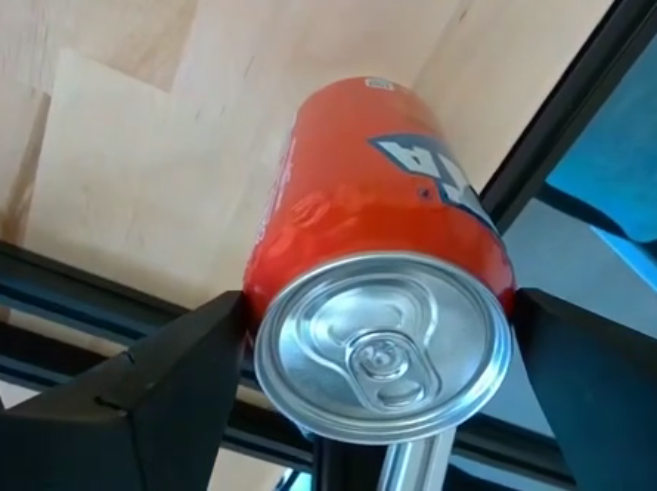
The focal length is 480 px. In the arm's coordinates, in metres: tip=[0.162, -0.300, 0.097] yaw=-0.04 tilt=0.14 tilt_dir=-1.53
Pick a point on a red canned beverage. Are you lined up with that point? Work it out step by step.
Red canned beverage: at (374, 241)
Going straight down, the gripper lands at: (385, 314)
Offset right in the image ≈ -0.004 m
Offset up in the image ≈ 0.023 m
Image right, in the arm's axes = (cos(yaw), sin(yaw)) = (cos(-0.04), sin(-0.04)) = (0.999, -0.040)
Image up, in the arm's axes = (-sin(yaw), cos(yaw)) = (0.040, 0.999)
Move = offset right * image right + offset up * image up = -0.004 * (0.999, -0.040) + 0.023 * (0.040, 0.999) = (-0.003, 0.023) m
Target = tip + move = (0.162, -0.300) + (-0.003, 0.023) = (0.159, -0.277) m
Distance to move = sqrt((-0.003)^2 + 0.023^2) = 0.023 m
Lined up (within 0.02 m)? 0.023 >= 0.02, so no
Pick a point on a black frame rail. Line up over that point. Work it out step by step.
Black frame rail: at (560, 108)
Going straight down, the gripper lands at: (385, 314)
Offset right in the image ≈ 0.083 m
Offset up in the image ≈ 0.020 m
Image right, in the arm's axes = (cos(yaw), sin(yaw)) = (cos(-0.04), sin(-0.04)) = (0.999, -0.040)
Image up, in the arm's axes = (-sin(yaw), cos(yaw)) = (0.040, 0.999)
Move = offset right * image right + offset up * image up = 0.083 * (0.999, -0.040) + 0.020 * (0.040, 0.999) = (0.084, 0.017) m
Target = tip + move = (0.162, -0.300) + (0.084, 0.017) = (0.246, -0.283) m
Distance to move = sqrt(0.084^2 + 0.017^2) = 0.086 m
Lined up to begin with (within 0.02 m)? 0.086 >= 0.02, so no
